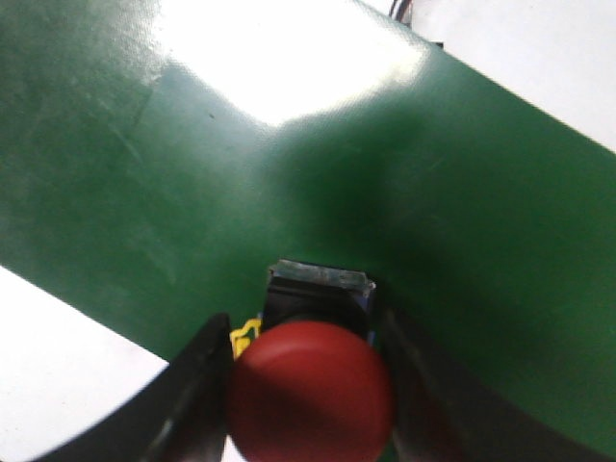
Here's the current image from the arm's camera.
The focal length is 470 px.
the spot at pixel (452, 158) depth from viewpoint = 16 cm
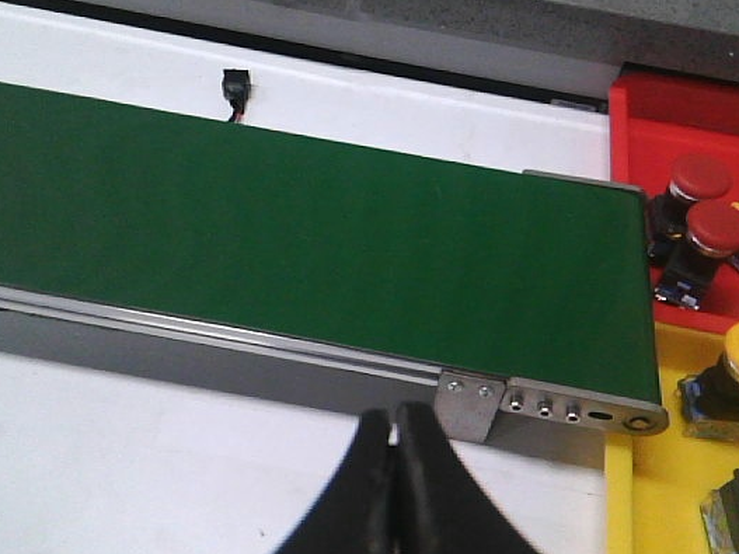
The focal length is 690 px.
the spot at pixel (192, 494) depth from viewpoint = 37 cm
